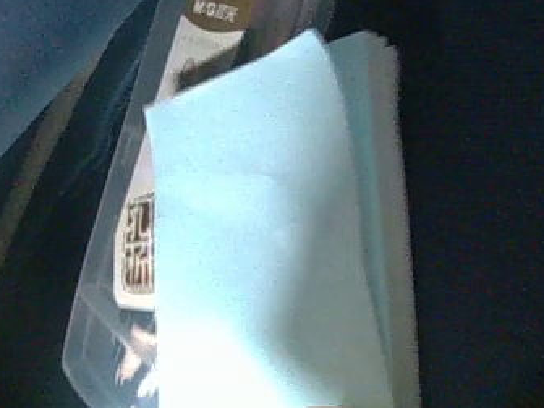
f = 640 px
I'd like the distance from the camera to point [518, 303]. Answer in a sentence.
From the lens, point [518, 303] is about 10.0 centimeters away.
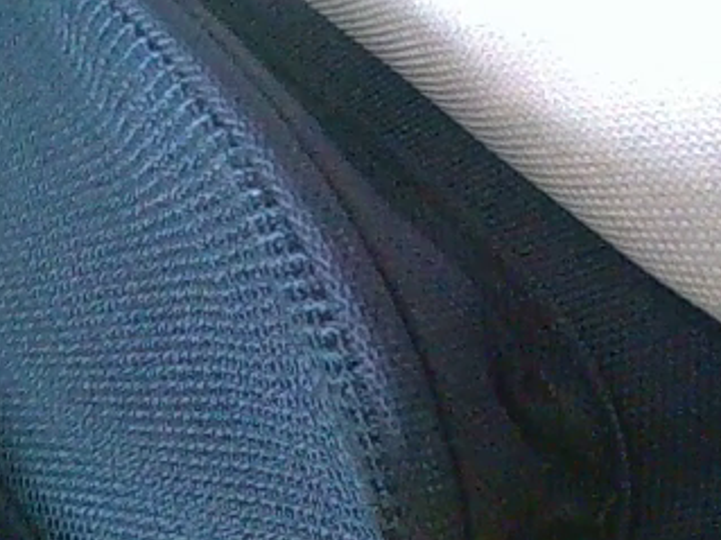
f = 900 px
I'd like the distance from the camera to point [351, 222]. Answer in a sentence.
From the lens, point [351, 222] is about 8.9 centimeters away.
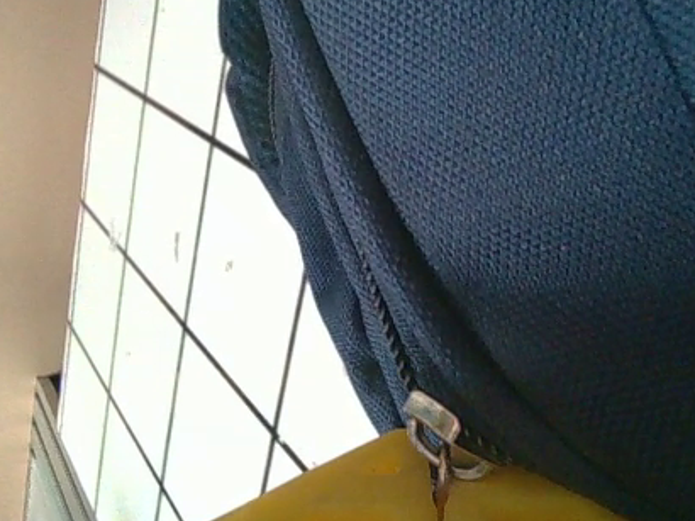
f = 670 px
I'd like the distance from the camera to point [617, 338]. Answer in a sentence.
From the lens, point [617, 338] is about 6.5 centimeters away.
